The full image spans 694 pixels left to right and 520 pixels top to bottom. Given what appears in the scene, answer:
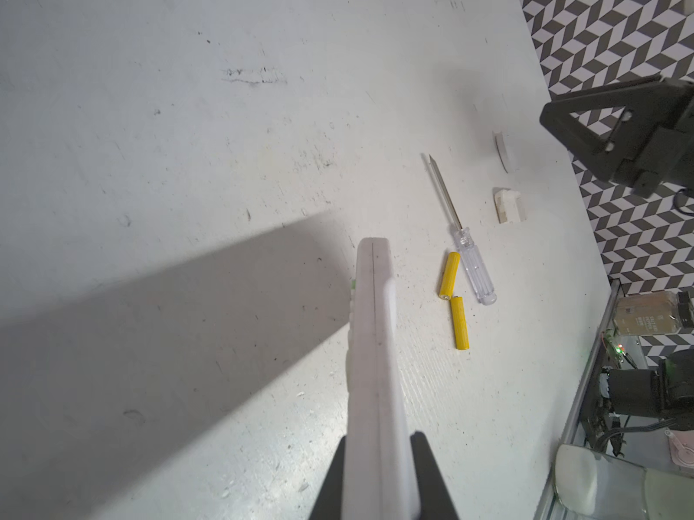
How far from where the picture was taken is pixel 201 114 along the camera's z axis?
0.632ft

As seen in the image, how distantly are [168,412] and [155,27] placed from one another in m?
0.203

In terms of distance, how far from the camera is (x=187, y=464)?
139mm

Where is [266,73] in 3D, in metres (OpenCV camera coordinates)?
(-0.057, -0.128, 0.231)

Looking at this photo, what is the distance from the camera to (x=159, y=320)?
15.1 centimetres

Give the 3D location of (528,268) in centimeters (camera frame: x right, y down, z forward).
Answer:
(26.6, 1.1, 40.5)

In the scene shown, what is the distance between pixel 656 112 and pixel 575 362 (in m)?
0.354

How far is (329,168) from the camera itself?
0.240 meters

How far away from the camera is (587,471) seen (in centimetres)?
27.1

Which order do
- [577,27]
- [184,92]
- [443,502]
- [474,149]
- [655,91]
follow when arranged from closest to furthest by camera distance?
[443,502], [184,92], [655,91], [474,149], [577,27]

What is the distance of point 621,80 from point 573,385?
0.515 metres

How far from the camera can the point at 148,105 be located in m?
0.177

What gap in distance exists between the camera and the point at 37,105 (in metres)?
0.150

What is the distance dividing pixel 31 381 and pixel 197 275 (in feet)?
0.231

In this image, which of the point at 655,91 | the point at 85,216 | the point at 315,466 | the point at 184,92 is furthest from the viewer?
the point at 655,91

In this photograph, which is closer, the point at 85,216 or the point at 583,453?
the point at 85,216

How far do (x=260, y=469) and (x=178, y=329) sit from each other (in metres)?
0.082

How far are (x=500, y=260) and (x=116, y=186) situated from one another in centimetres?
37.6

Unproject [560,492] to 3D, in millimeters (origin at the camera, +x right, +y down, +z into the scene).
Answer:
(229, 234, 279)

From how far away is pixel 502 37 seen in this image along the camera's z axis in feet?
1.834

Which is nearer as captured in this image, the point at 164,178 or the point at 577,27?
the point at 164,178

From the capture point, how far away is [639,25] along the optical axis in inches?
18.96
